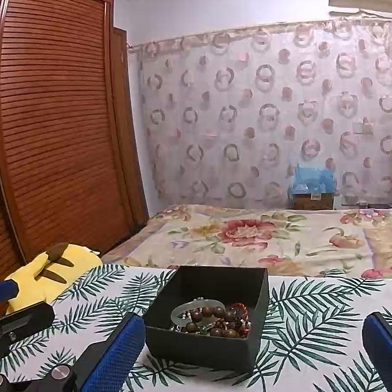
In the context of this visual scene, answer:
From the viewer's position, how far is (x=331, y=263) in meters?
0.86

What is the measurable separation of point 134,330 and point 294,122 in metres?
2.11

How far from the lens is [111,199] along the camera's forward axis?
1376 mm

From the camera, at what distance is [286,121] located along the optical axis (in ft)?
6.46

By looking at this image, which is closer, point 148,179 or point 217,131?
point 217,131

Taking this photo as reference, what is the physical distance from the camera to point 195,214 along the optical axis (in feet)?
4.98

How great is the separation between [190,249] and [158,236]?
0.20m

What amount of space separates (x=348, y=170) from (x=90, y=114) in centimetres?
181.6

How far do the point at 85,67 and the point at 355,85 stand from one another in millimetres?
1804

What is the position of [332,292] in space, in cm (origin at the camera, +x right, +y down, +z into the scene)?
(18.9, 13.3, 32.2)

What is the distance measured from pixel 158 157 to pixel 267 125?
1.00 m

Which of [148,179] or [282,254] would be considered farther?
[148,179]

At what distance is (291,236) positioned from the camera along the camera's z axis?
1.14 meters

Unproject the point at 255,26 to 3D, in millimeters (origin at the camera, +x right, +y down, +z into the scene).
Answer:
(384, -1400, 1830)

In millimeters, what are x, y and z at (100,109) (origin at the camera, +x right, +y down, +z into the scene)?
(-510, -460, 1297)

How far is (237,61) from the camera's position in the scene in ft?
6.46

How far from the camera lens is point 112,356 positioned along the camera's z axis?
7.6 cm

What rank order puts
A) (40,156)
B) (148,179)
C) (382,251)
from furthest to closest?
(148,179) > (40,156) > (382,251)

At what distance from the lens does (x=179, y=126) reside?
7.523 feet

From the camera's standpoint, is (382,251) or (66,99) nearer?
(382,251)

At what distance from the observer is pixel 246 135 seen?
6.925ft

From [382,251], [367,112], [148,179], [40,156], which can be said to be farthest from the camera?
[148,179]

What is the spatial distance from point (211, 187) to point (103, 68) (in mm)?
1382
